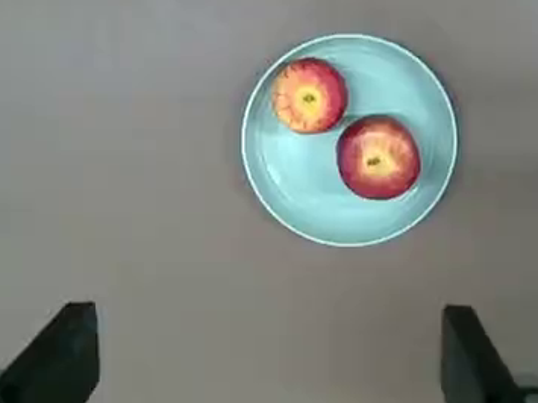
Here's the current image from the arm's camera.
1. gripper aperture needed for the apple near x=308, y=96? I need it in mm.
63 millimetres.
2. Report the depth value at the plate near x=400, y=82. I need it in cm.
55.2 centimetres.
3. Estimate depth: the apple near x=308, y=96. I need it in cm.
50.9 centimetres.
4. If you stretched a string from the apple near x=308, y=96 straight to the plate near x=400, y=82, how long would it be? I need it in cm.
9.8 centimetres.
